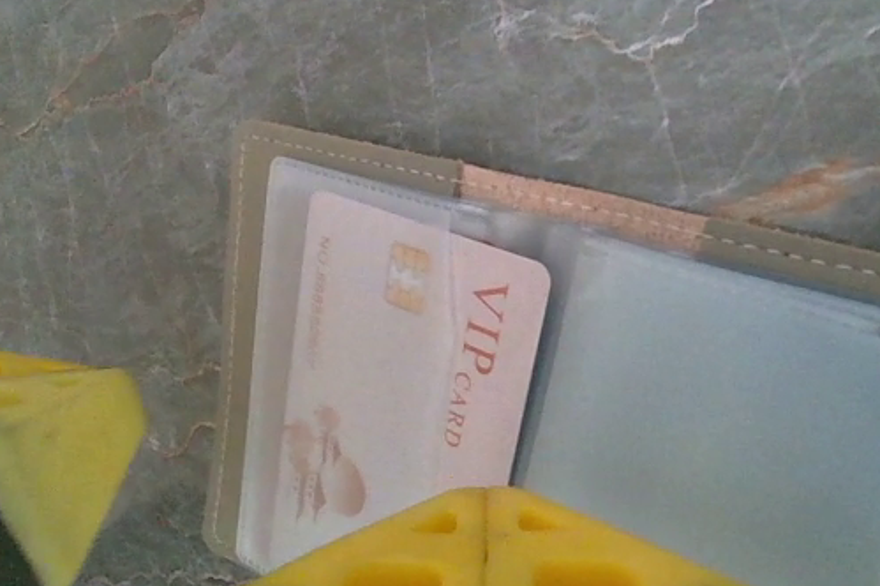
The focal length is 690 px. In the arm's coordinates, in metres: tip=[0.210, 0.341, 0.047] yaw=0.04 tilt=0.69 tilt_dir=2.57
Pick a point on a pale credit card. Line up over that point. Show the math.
Pale credit card: pixel (420, 318)
Going straight down, the gripper lands at: (574, 463)
Error right in the picture: about -0.030 m
Error up in the picture: about 0.022 m
Picture right, in the arm's axes = (cos(yaw), sin(yaw)) = (cos(0.04), sin(0.04)) = (0.999, 0.040)
Picture up, in the arm's axes = (-sin(yaw), cos(yaw)) = (-0.040, 0.999)
Move = error right * picture right + error up * picture up = -0.030 * (0.999, 0.040) + 0.022 * (-0.040, 0.999) = (-0.031, 0.021) m
Goal = tip + move = (0.210, 0.341) + (-0.031, 0.021) = (0.179, 0.362) m
Distance to move = sqrt((-0.031)^2 + 0.021^2) = 0.037 m
Lined up before the move (within 0.02 m)? 0.037 >= 0.02, so no
